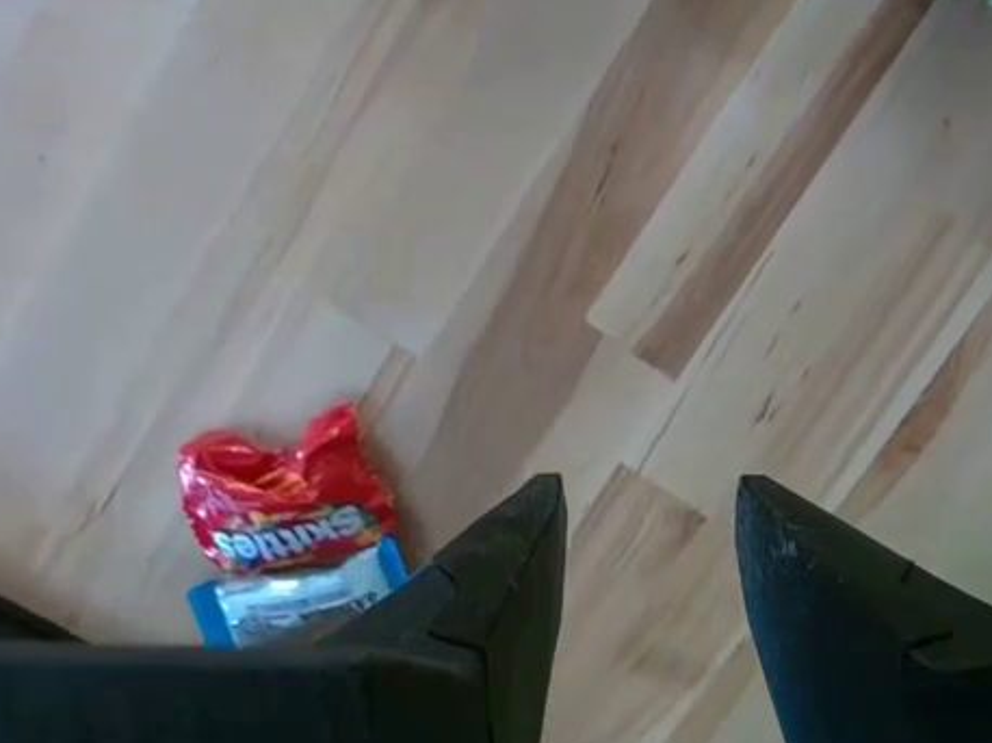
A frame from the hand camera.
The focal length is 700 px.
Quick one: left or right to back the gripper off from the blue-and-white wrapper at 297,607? Right.
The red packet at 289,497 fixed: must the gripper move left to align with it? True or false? True.
